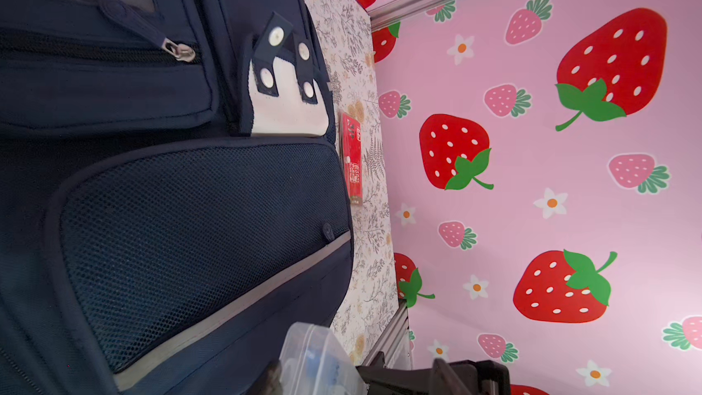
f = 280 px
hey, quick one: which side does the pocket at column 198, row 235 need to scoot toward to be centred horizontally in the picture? right
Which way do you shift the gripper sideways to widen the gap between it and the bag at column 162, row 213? right
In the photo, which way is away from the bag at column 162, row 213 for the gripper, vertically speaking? down
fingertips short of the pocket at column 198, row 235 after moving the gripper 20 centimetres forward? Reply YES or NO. NO
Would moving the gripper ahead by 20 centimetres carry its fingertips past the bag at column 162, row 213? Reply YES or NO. YES
